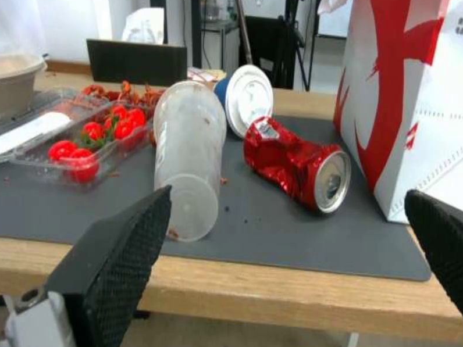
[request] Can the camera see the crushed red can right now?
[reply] yes
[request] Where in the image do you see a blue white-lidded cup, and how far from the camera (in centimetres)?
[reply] <248, 97>, 47.5 cm
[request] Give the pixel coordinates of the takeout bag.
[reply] <448, 89>
